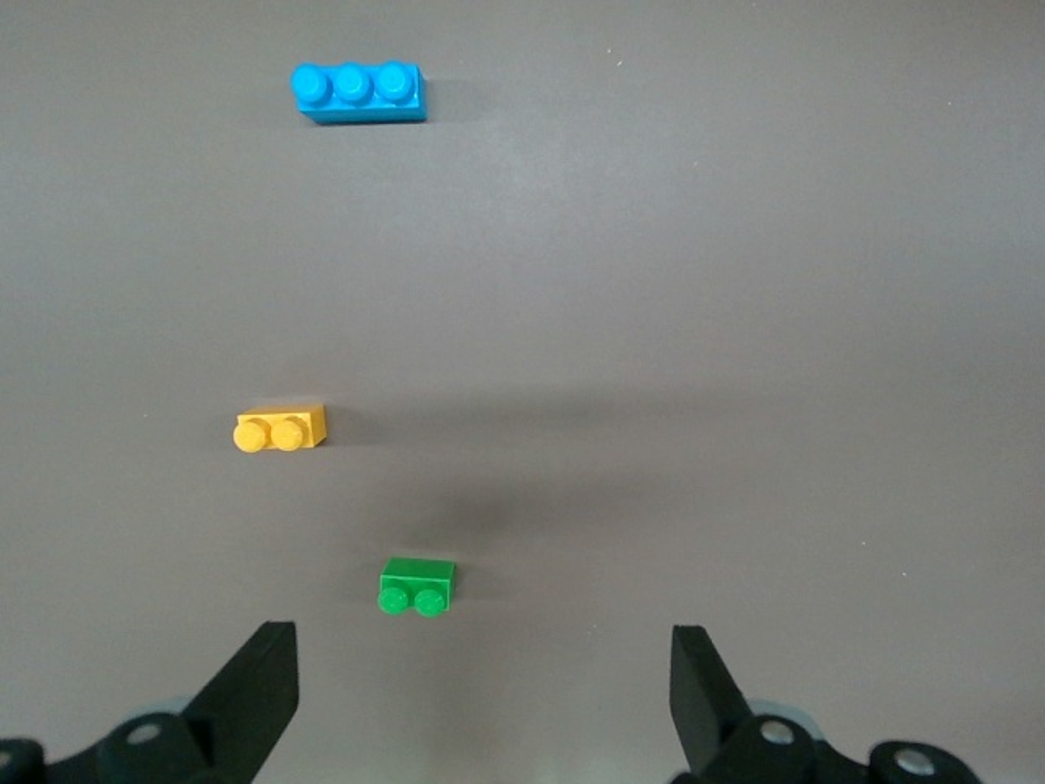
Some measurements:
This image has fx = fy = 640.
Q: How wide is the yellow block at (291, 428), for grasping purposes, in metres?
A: Around 0.036 metres, I'd say.
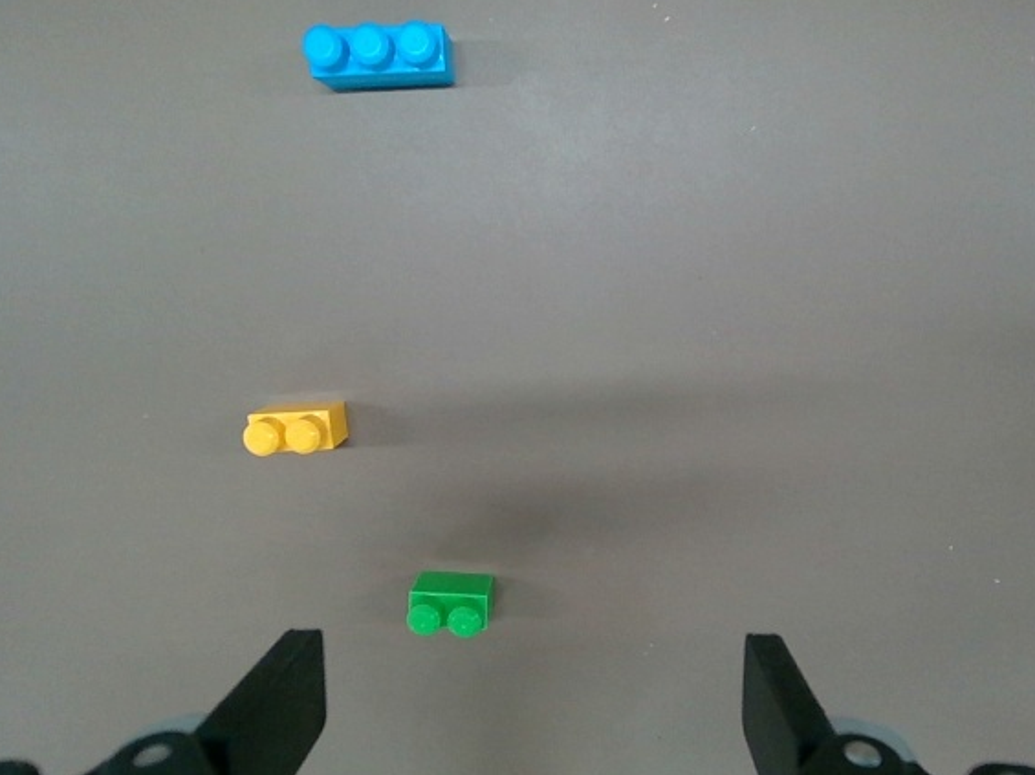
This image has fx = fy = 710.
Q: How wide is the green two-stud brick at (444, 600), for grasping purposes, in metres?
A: Around 0.065 metres, I'd say.
